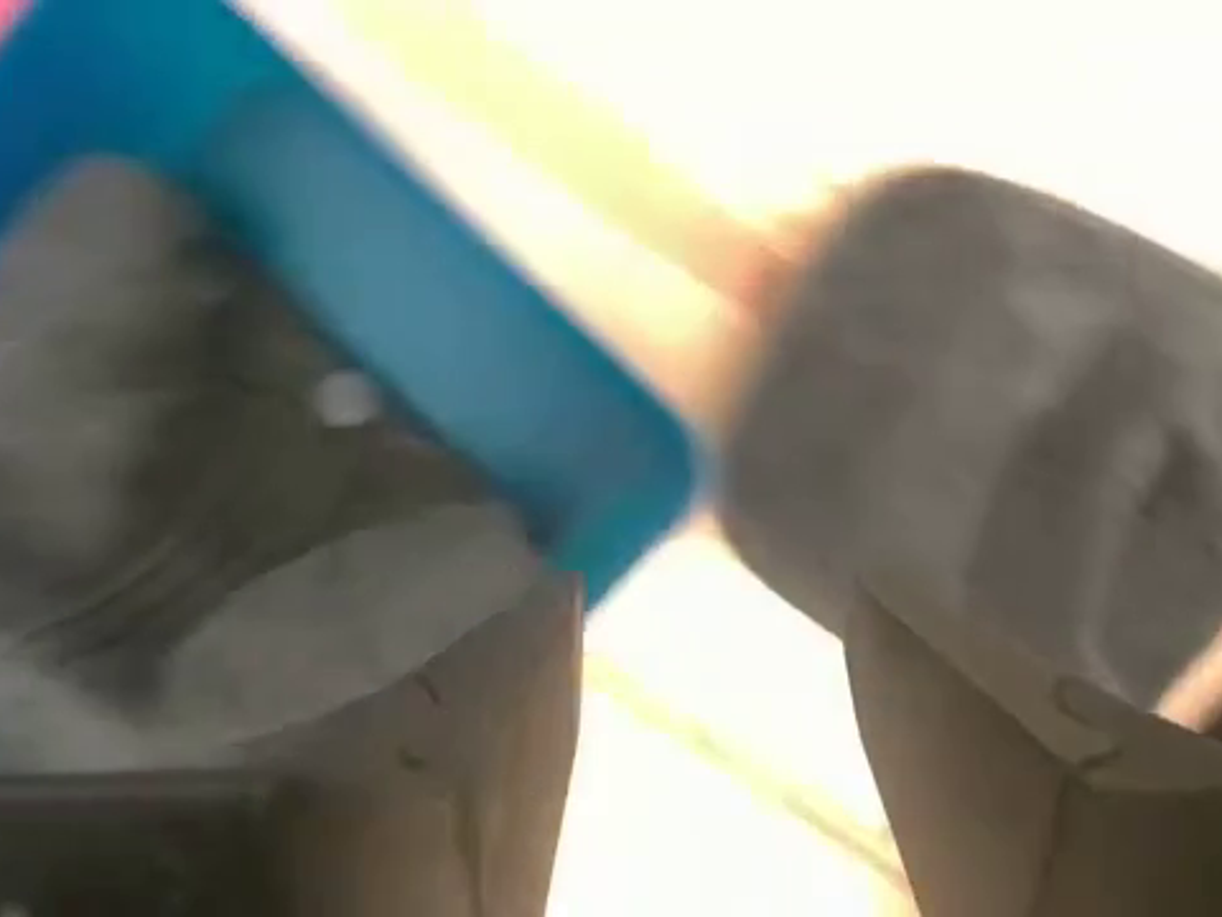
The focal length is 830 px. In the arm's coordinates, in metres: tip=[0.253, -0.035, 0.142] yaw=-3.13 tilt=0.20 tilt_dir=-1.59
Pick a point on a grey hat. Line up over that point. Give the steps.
Grey hat: pixel (1057, 459)
Where the gripper would land: (681, 466)
Offset right in the image: about 0.114 m
Offset up in the image: about -0.002 m
Image right, in the arm's axes = (cos(yaw), sin(yaw)) = (cos(-3.13), sin(-3.13)) = (-1.000, -0.012)
Image up, in the arm's axes = (-sin(yaw), cos(yaw)) = (0.012, -1.000)
Move = offset right * image right + offset up * image up = 0.114 * (-1.000, -0.012) + (-0.002) * (0.012, -1.000) = (-0.114, 0.001) m
Target = tip + move = (0.253, -0.035) + (-0.114, 0.001) = (0.139, -0.034) m
Distance to move = sqrt((-0.114)^2 + 0.001^2) = 0.114 m
Lined up already (within 0.02 m)? 0.114 >= 0.02, so no
